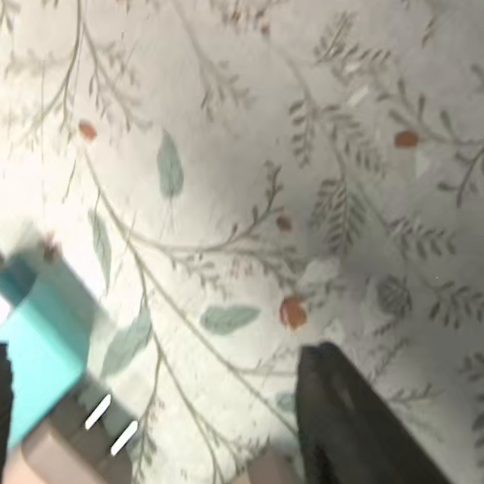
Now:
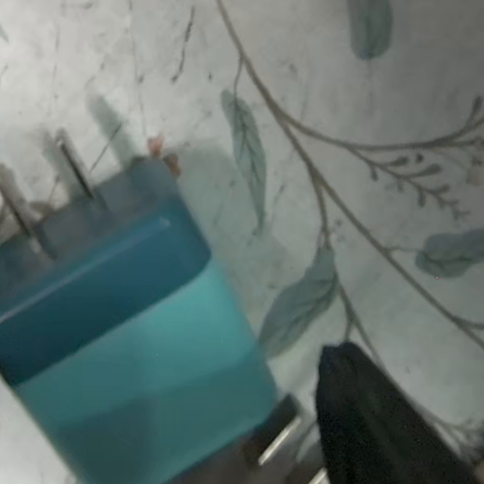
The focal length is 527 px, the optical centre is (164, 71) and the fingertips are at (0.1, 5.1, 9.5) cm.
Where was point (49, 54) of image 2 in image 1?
out of view
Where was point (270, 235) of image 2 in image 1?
[112, 295]
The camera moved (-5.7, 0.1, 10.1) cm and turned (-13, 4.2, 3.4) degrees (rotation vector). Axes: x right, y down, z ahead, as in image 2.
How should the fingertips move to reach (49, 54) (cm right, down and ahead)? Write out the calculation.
In image 1: out of view, so can't triangulate
Depth ≈ 10.6 cm
Right of the camera = (x - centre x) * depth / focal length = (49 - 164) * 10.6 / 527 = -2.3 cm
Down from the camera = (y - centre y) * depth / focal length = (54 - 71) * 10.6 / 527 = -0.3 cm
From the fingertips = (right, down, depth) - fingertips = (-2.3, -0.3, 10.6) - (0.1, 5.1, 9.5) = (-2.4, -5.4, 1.1) cm
Between the fingers? no
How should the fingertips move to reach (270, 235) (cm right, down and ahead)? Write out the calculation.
In image 1: (112, 295)
Lens distortion: small
With the camera's turn undone = (112, 295) rotated by (13, -4.2, -3.4) degrees = (87, 169)
Parallax in x = 87 - 270 = -183 px
Pixels from centre = 87 - 164 = -77 px
Depth = (focal length * move right - pixels from centre * move ahead) / parallax = (527 * (-5.7) - (-77) * 10.1) / (-183) = (-3003.9 - (-777.7)) / (-183) = -2226.2 / (-183) = 12.2 cm
Right of the camera ≈ 2.4 cm
Down from the camera ≈ 3.5 cm
From the fingertips = (right, down, depth) - fingertips = (2.4, 3.5, 12.2) - (0.1, 5.1, 9.5) = (2.3, -1.6, 2.7) cm
Between the fingers? no
